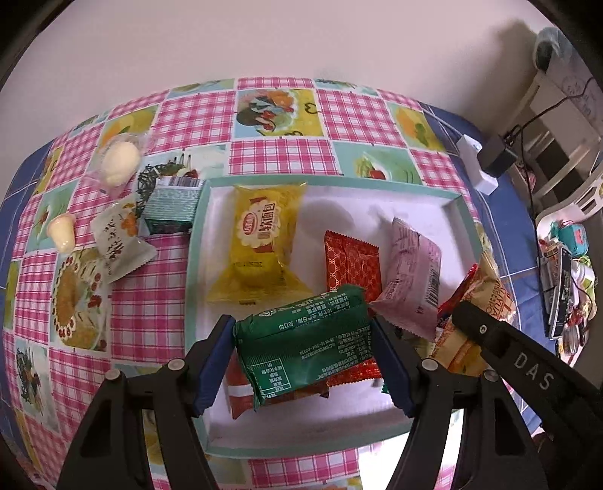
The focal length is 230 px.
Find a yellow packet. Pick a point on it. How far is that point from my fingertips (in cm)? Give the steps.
Where the fingertips would meet: pixel (300, 319), depth ≈ 13.1 cm
Yellow packet: pixel (256, 274), depth ≈ 15.2 cm
Forward = object depth - fingertip depth = 15.2 - 13.1 = 2.1 cm
Right of the fingertips ≈ -2.9 cm
Down from the fingertips ≈ -2.5 cm
Straight-line distance = sqrt(forward^2 + right^2 + down^2) = sqrt(2.1^2 + (-2.9)^2 + (-2.5)^2) = 4.4 cm
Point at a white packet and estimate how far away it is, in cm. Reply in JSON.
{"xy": [124, 252], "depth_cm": 16.8}
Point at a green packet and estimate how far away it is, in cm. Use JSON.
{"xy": [294, 346], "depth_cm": 10.3}
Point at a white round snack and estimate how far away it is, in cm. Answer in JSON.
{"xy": [122, 157], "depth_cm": 18.7}
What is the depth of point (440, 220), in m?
0.242
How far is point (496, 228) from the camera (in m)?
0.260
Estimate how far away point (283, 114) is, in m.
0.274
